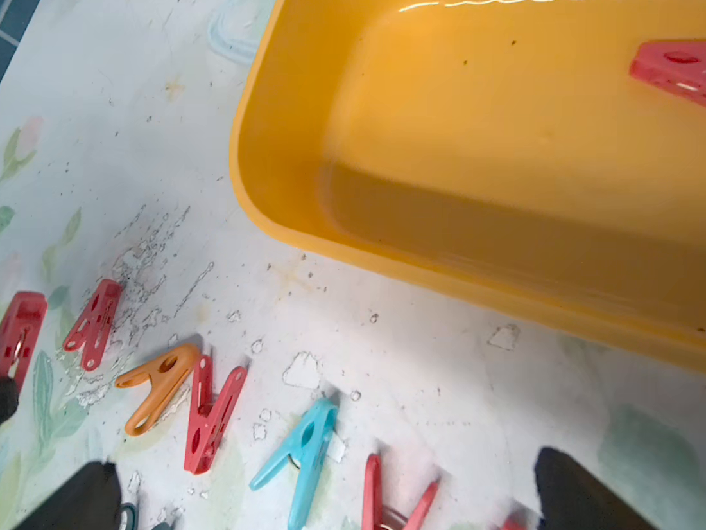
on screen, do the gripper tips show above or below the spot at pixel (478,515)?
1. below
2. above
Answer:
2. above
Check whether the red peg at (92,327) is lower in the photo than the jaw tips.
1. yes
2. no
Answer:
2. no
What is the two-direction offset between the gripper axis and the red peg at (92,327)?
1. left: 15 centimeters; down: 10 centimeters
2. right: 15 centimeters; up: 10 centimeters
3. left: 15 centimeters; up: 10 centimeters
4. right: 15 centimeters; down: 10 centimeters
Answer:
1. left: 15 centimeters; down: 10 centimeters
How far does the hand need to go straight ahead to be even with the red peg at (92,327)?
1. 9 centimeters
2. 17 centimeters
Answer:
2. 17 centimeters
